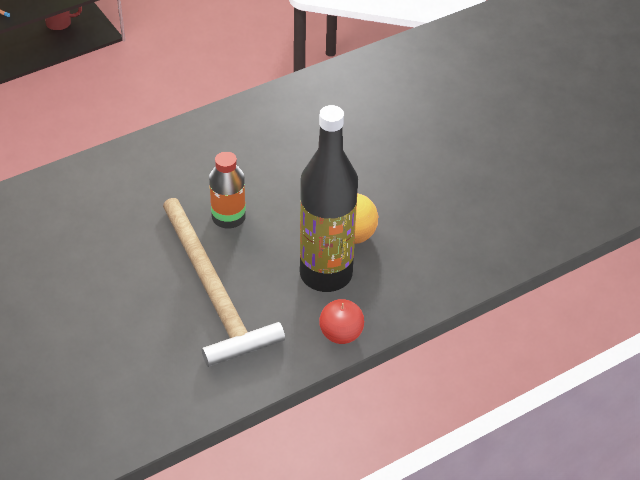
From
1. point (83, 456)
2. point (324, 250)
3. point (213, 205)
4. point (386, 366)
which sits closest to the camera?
point (83, 456)

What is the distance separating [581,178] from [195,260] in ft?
2.017

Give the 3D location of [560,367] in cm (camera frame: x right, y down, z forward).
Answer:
(51.9, 27.5, 262.1)

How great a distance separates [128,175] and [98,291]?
0.234 metres

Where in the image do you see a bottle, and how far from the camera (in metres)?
(227, 192), 1.738 metres

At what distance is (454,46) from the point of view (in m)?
2.094

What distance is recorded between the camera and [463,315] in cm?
169.9

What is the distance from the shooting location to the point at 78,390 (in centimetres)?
159.2

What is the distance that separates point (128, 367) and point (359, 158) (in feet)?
1.698

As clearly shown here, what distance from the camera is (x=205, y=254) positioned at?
1728 millimetres

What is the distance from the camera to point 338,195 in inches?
62.07

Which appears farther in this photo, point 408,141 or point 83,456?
point 408,141

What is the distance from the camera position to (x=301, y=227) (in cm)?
165.4

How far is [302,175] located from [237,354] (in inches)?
9.98

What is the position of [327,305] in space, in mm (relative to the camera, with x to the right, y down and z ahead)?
(10, 88, 1637)

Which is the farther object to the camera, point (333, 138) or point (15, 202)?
point (15, 202)

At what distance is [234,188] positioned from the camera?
68.35 inches

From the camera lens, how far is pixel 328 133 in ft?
5.001
